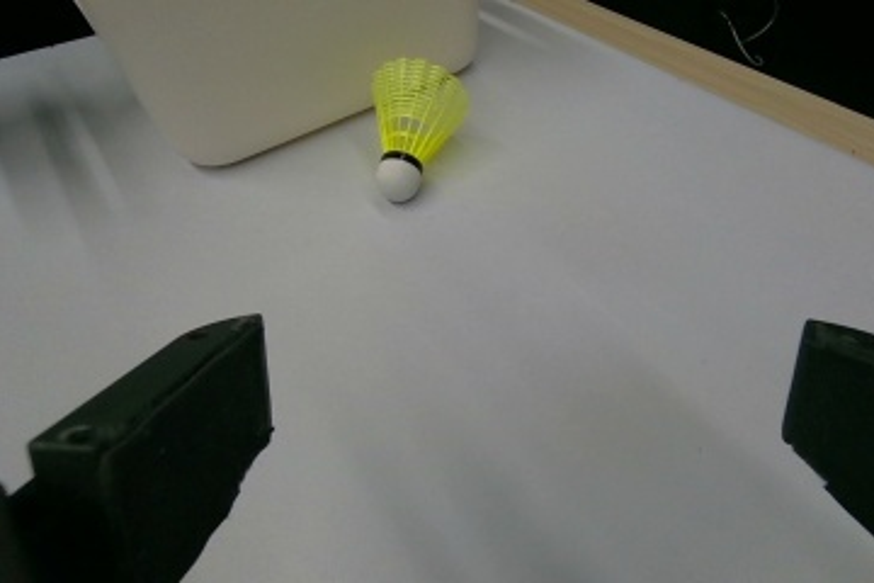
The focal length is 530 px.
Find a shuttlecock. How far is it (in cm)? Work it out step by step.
Position in the image: (413, 120)
Opposite edges: (421, 59), (421, 176)
Size in the image = 176 - 59 = 117 px
Real size ≈ 7.1 cm
Distance = focal length · real size / size in the image = 530 · 7.1 / 117 = 32.2 cm
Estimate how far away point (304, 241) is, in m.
0.31
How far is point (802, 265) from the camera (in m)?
0.28
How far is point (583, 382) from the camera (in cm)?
24.0
